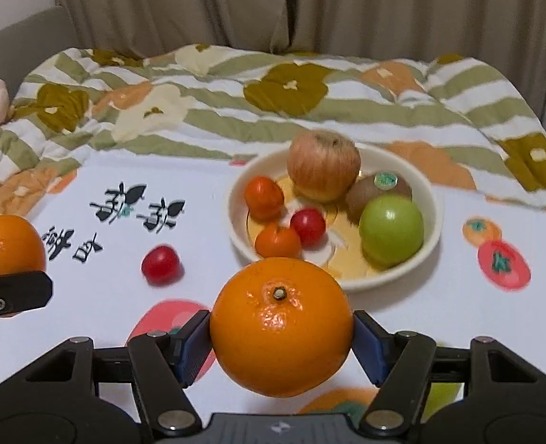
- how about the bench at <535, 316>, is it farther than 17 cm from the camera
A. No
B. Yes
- B. Yes
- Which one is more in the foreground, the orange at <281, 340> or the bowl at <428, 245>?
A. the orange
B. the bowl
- A. the orange
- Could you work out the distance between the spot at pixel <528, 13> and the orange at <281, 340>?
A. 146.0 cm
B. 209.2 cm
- A. 146.0 cm
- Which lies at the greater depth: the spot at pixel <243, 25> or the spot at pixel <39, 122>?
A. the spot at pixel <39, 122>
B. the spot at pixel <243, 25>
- B. the spot at pixel <243, 25>
